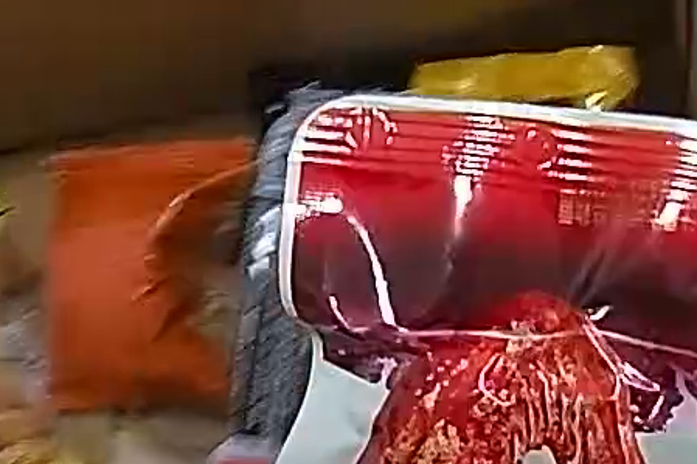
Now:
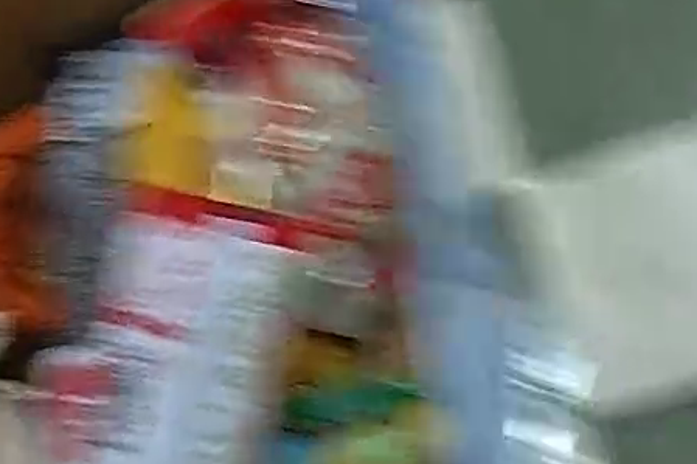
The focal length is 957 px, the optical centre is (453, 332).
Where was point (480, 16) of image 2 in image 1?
out of view
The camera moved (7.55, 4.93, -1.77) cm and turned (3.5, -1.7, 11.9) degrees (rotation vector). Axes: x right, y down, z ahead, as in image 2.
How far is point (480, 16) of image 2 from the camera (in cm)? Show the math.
Same point in image 1: out of view, so can't triangulate
Depth ≈ 30.5 cm
